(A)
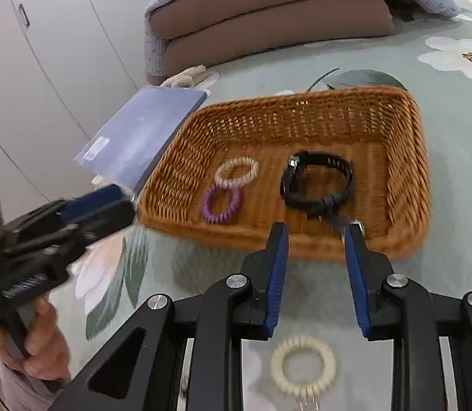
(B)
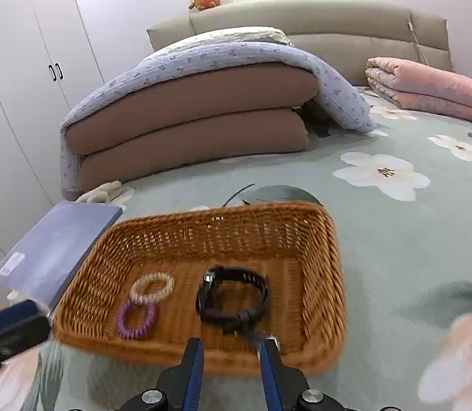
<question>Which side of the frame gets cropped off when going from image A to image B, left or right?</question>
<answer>Left.</answer>
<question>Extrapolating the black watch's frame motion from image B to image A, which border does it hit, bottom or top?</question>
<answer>Top.</answer>
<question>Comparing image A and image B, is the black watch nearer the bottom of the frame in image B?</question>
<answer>Yes.</answer>
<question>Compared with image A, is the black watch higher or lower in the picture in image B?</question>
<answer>Lower.</answer>
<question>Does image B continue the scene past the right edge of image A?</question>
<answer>Yes.</answer>
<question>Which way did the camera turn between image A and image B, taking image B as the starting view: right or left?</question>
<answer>Left.</answer>
